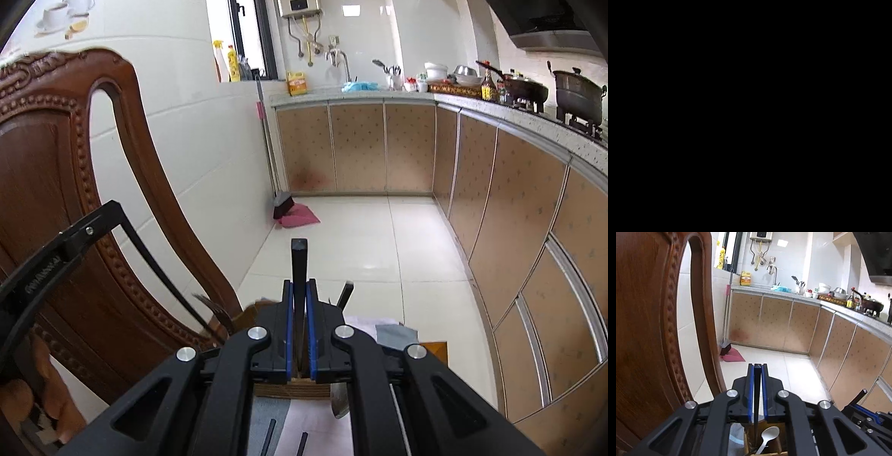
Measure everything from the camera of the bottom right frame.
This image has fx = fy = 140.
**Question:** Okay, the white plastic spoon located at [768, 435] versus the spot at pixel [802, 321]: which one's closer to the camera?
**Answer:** Comparing the white plastic spoon located at [768, 435] with the spot at pixel [802, 321], the nearer to the camera is the white plastic spoon located at [768, 435].

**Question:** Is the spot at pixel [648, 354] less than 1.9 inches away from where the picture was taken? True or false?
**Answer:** False.

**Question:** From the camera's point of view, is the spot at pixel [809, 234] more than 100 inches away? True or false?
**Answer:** False.

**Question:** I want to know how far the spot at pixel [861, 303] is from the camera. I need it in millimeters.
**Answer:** Along the camera's viewing axis, the spot at pixel [861, 303] is 969 millimeters out.

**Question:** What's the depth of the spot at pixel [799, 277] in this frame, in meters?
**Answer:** The spot at pixel [799, 277] appears at a camera distance of 1.790 meters.

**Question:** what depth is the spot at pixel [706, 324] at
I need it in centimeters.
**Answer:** Seen from the camera, the spot at pixel [706, 324] lies at a depth of 23.6 centimeters.

